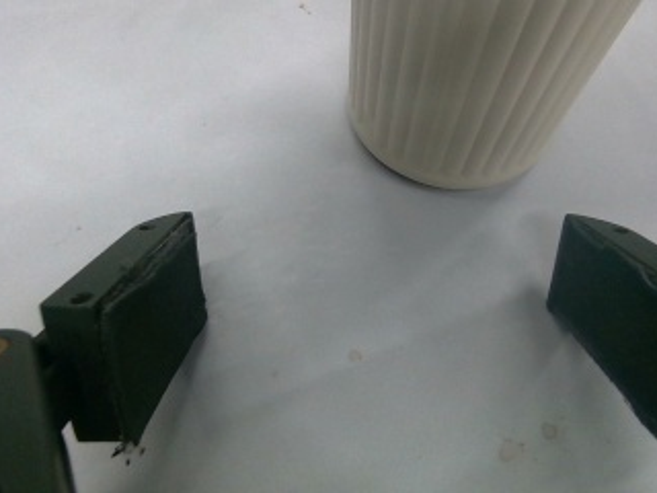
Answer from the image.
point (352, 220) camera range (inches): 4.5
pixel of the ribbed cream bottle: (477, 83)
